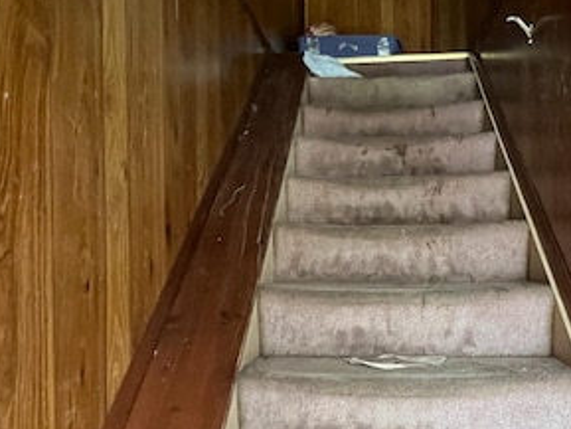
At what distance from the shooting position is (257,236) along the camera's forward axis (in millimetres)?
1661

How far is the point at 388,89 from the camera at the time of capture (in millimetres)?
2750

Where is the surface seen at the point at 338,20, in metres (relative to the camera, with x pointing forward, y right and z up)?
(4.46, 0.41, 1.37)

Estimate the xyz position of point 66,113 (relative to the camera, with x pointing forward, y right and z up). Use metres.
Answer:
(1.03, -0.34, 0.16)

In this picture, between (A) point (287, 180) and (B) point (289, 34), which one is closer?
(A) point (287, 180)

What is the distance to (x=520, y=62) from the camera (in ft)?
6.33

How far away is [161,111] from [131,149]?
0.19m

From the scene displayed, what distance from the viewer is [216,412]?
47.6 inches

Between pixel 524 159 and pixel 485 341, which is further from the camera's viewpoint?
pixel 524 159

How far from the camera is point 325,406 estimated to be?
129 cm

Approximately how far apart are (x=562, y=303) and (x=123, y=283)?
1.01m

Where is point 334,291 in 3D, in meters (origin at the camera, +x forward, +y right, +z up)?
(1.59, 0.14, -0.21)

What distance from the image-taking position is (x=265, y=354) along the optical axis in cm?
156

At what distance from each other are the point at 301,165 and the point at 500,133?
28.9 inches

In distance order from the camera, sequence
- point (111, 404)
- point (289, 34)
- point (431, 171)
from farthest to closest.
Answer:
point (289, 34) > point (431, 171) > point (111, 404)

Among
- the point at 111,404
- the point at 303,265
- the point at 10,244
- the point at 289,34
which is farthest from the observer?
the point at 289,34

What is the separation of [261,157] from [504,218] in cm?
82

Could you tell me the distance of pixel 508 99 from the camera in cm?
209

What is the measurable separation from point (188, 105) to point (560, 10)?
97 centimetres

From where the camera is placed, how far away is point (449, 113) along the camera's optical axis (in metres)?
2.43

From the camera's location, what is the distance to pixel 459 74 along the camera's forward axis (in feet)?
9.34

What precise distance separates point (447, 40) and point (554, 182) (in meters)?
2.96

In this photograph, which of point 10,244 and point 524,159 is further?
point 524,159
